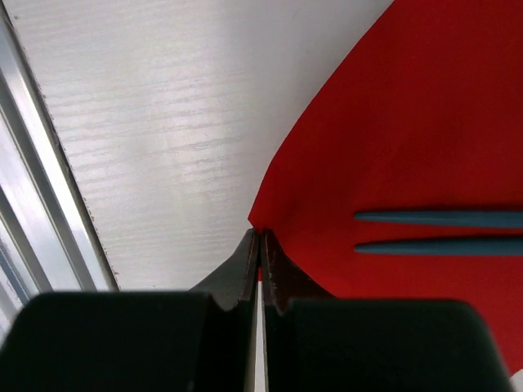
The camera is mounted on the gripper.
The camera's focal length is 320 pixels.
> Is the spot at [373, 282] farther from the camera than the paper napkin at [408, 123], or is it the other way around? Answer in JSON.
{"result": "spot at [373, 282]"}
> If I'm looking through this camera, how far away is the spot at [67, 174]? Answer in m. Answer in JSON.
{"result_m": 0.165}
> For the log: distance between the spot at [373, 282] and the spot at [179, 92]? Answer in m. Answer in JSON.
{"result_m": 0.136}
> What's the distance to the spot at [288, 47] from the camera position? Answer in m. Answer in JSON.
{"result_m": 0.130}
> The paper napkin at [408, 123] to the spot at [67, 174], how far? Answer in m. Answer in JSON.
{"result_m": 0.168}
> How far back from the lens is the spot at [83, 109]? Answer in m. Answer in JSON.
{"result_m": 0.150}
